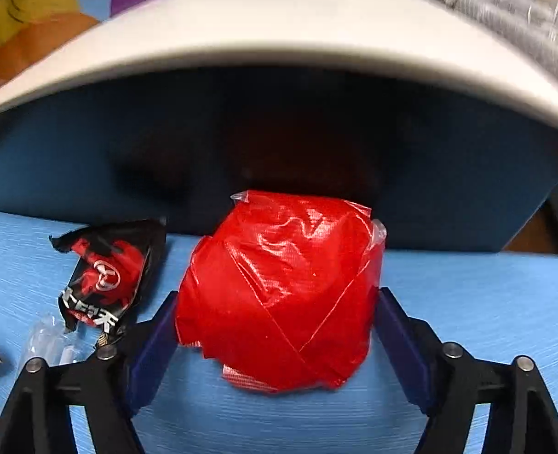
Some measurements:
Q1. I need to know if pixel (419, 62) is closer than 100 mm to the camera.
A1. yes

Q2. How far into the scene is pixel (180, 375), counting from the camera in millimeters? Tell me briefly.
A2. It's 110 mm away.

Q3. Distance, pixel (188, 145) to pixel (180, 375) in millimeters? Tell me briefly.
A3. Close to 99 mm.

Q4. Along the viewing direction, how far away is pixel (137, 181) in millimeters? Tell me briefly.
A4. 119 mm from the camera.

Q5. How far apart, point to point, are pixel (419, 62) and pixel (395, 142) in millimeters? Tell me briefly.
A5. About 29 mm.

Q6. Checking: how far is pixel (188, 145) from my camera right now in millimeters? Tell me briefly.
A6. 100 mm, roughly.

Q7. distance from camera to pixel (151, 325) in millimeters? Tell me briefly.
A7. I'd say 87 mm.

